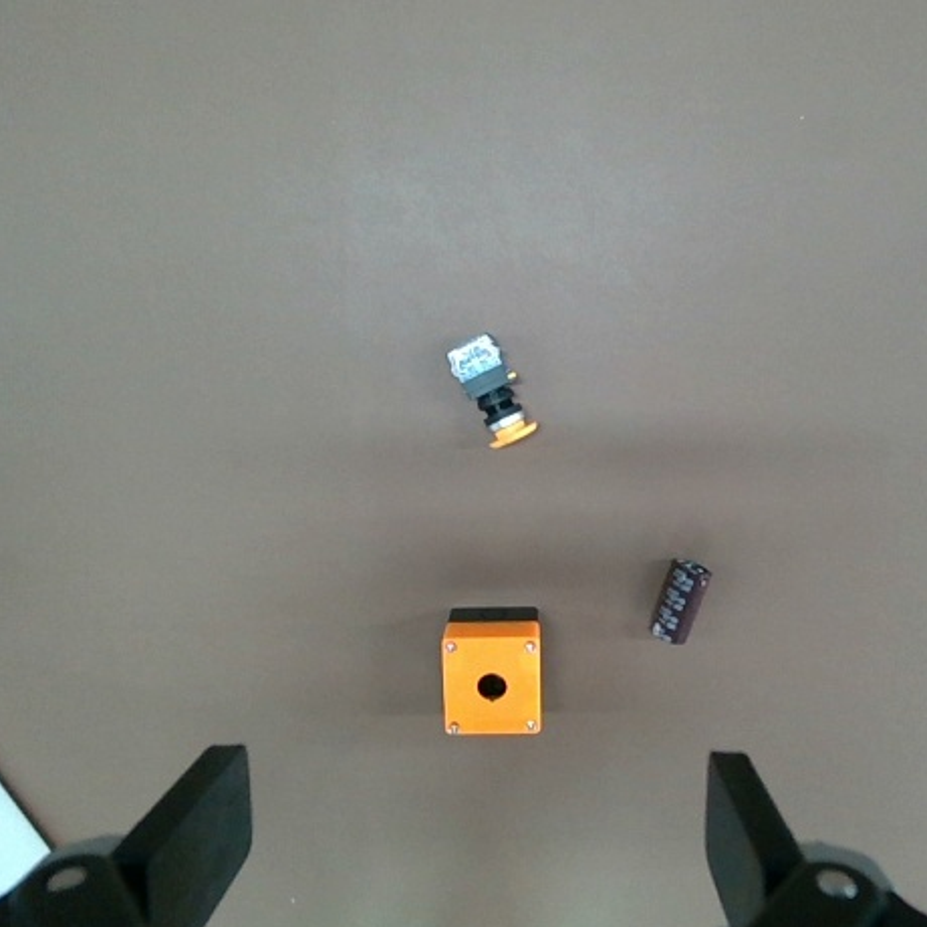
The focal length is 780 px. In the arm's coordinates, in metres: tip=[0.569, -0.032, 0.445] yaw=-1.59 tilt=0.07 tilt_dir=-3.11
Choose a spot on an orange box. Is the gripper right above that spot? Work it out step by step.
Orange box: at (488, 643)
Going straight down, the gripper lands at: (515, 456)
Offset right in the image ≈ -0.019 m
Offset up in the image ≈ -0.130 m
Image right, in the arm's axes = (cos(yaw), sin(yaw)) = (cos(-1.59), sin(-1.59)) = (-0.019, -1.000)
Image up, in the arm's axes = (-sin(yaw), cos(yaw)) = (1.000, -0.019)
Move = offset right * image right + offset up * image up = -0.019 * (-0.019, -1.000) + (-0.130) * (1.000, -0.019) = (-0.130, 0.021) m
New position = tip + move = (0.569, -0.032) + (-0.130, 0.021) = (0.439, -0.011) m
Distance to move = sqrt((-0.130)^2 + 0.021^2) = 0.132 m
Lined up (within 0.02 m)? 0.132 >= 0.02, so no
